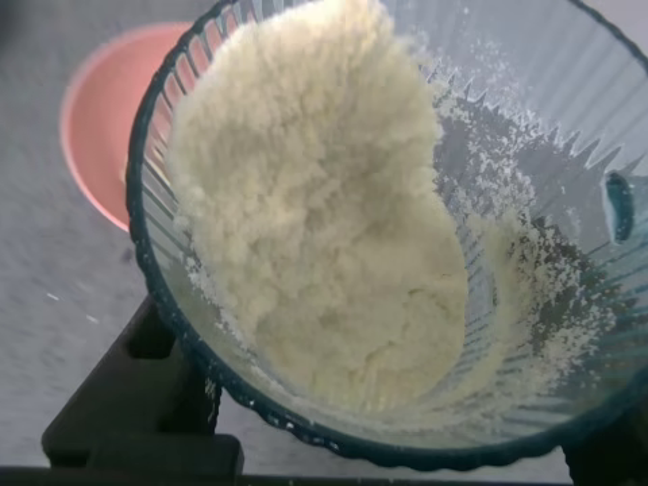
State how much farther from the camera the surface at x=24, y=124 is than the surface at x=62, y=456. (in centimetres)

about 24.7cm

How far is the surface at x=37, y=408 from me, looking through this camera? (in centimetres)

about 27.7cm

For the surface at x=76, y=159 and the surface at x=54, y=290, whose distance to the camera is larger?

the surface at x=54, y=290

Estimate depth: the surface at x=8, y=46. (in centimetres)

about 32.0cm

What depth would a depth sensor at the camera report for the surface at x=34, y=185? (in centimetres)

about 30.5cm

The surface at x=34, y=185 to the surface at x=54, y=290, how far? (in centimetres)

about 7.4cm

